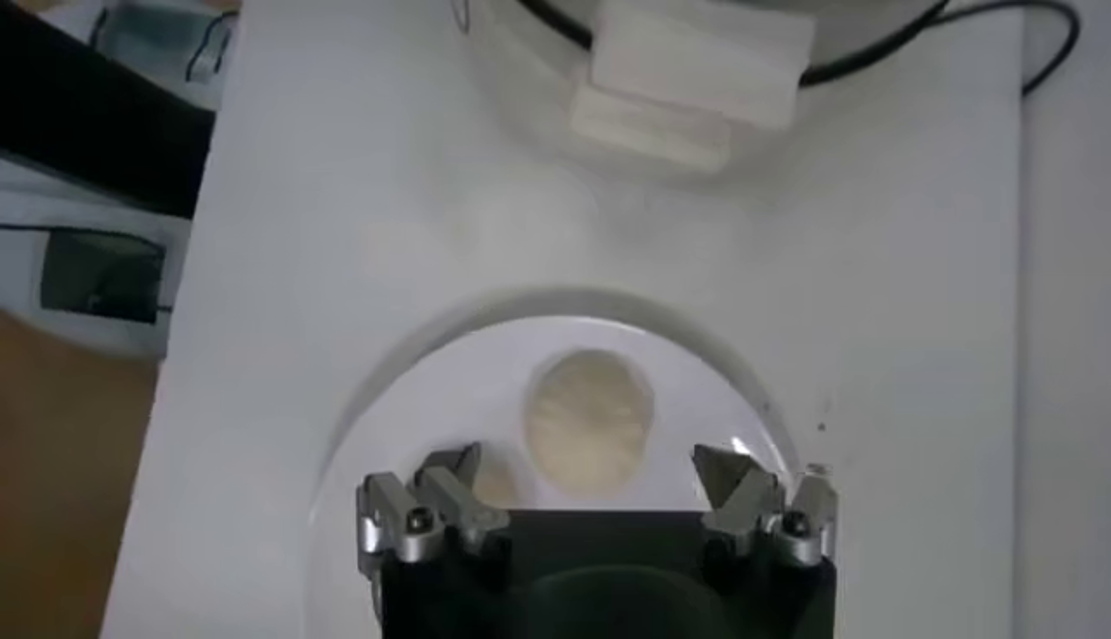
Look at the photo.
- Let's figure out how wide the bun is.
- 8.3 cm
